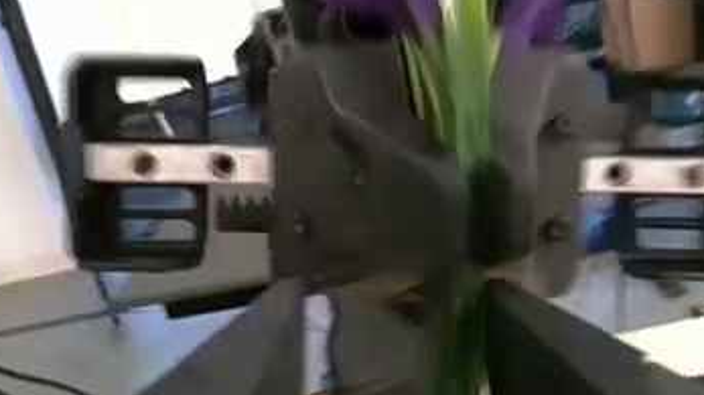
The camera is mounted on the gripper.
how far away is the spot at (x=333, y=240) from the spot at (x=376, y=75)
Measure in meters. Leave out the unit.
0.037
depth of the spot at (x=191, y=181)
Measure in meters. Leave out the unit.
0.172
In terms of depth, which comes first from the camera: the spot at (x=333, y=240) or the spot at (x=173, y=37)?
spot at (x=333, y=240)
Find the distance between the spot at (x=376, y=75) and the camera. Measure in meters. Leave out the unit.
0.135
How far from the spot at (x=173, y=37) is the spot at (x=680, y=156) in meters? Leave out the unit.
2.782
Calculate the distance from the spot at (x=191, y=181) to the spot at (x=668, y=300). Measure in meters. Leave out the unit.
2.364
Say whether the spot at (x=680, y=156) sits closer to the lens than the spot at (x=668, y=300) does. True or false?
True
